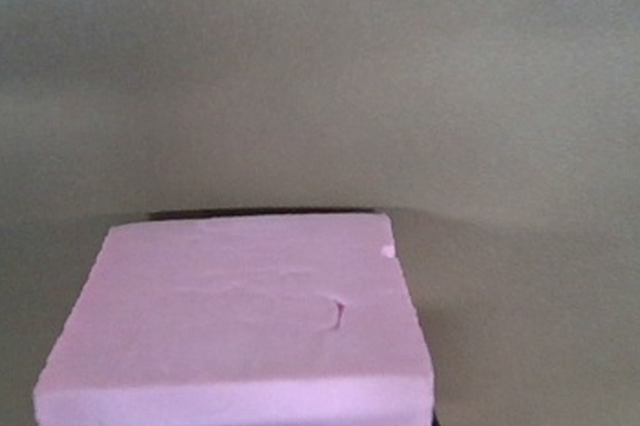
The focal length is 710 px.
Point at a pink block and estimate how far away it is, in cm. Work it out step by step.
Position in the image: (234, 390)
Edge pixels: (35, 400), (432, 400)
Span in the image = 432 - 35 = 397 px
Real span ≈ 5.9 cm
Depth = focal length × real span / span in the image = 710 × 5.9 / 397 = 10.6 cm
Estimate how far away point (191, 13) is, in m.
0.152
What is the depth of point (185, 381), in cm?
10.4
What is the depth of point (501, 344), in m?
0.175
